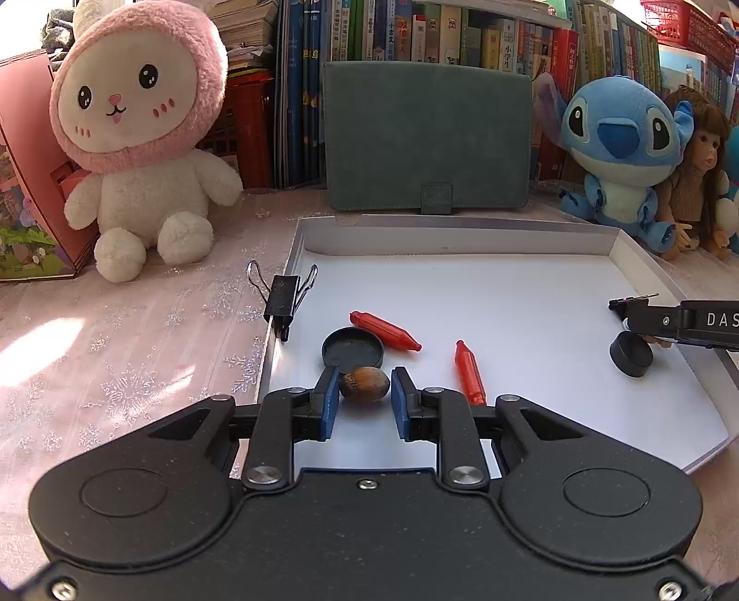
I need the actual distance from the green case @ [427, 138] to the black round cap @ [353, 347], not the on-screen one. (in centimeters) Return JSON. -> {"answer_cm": 22.1}
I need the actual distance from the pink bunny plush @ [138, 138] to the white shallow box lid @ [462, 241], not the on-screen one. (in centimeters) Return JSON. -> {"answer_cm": 27.0}
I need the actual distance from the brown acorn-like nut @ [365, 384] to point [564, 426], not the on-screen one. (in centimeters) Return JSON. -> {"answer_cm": 9.9}
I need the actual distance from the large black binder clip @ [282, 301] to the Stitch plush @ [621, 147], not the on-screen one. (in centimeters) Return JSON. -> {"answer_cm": 34.4}
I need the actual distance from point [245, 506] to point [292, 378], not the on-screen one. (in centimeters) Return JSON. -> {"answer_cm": 12.2}
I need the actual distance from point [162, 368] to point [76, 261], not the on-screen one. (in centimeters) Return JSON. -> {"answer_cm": 19.0}
